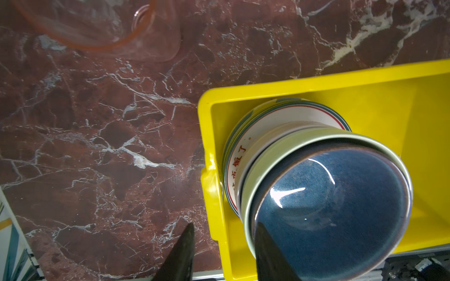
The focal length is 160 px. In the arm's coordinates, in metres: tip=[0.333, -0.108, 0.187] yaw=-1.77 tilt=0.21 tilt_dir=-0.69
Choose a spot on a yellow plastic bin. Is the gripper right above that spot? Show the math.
Yellow plastic bin: pixel (392, 102)
Spot straight below the gripper: (216, 170)
Gap right in the image ≈ 0.302 m
Gap up in the image ≈ 0.057 m
Image right, in the arm's axes = (cos(yaw), sin(yaw)) = (cos(-1.77), sin(-1.77)) = (-0.198, -0.980)
Image up, in the arm's axes = (-sin(yaw), cos(yaw)) = (0.980, -0.198)
Move = gap right × image right + gap up × image up = 0.302 × (-0.198, -0.980) + 0.057 × (0.980, -0.198) = (-0.004, -0.307) m
Target = tip + move = (0.333, -0.108) + (-0.004, -0.307) = (0.329, -0.415) m
Distance to move = √((-0.004)² + (-0.307)²) = 0.307 m
Lined up (within 0.02 m)? 0.307 ≥ 0.02, so no
